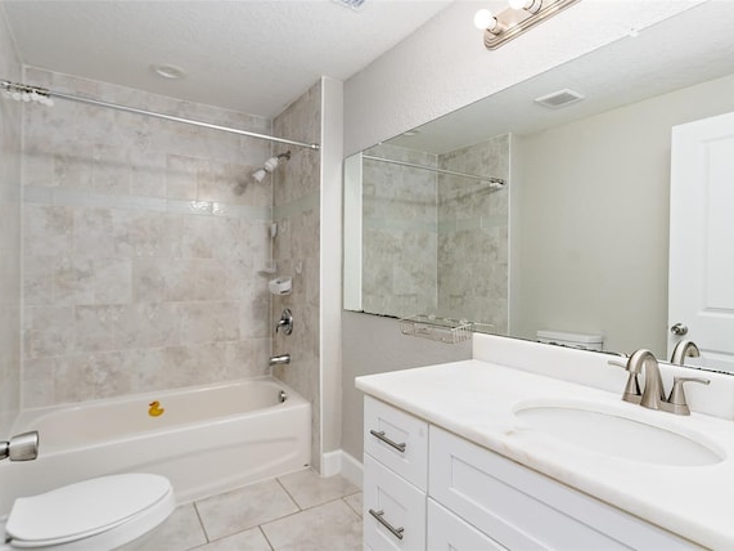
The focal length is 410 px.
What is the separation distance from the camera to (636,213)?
118 centimetres

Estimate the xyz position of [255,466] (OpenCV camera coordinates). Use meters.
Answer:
(-0.65, 1.11, 2.41)

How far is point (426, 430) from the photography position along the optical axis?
106 centimetres

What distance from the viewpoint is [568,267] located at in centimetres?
137

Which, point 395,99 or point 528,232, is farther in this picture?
point 395,99

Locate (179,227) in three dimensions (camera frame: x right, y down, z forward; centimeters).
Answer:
(-128, -33, 285)

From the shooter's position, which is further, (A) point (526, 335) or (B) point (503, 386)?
(A) point (526, 335)

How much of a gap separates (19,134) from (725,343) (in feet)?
10.7

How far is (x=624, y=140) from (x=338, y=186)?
1624 millimetres

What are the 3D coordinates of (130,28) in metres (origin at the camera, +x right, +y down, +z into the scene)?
(-1.14, -1.19, 2.01)

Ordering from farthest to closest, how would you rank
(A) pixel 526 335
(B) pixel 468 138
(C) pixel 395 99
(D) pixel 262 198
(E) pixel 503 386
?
(D) pixel 262 198 > (C) pixel 395 99 > (B) pixel 468 138 > (A) pixel 526 335 > (E) pixel 503 386

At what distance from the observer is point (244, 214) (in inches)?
121

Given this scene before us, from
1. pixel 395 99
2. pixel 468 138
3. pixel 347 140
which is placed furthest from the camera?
pixel 347 140

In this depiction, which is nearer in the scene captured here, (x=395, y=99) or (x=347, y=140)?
(x=395, y=99)

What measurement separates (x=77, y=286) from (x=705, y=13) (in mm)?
3112

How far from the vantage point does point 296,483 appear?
2.40 metres

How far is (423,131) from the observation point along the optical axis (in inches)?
77.0

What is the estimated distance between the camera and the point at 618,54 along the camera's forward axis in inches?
47.7

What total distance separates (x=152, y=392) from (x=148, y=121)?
5.86ft

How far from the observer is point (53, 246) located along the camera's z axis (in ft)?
8.11

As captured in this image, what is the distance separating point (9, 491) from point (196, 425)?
2.58ft

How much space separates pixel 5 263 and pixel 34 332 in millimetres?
670

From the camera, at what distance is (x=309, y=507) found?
7.07 ft
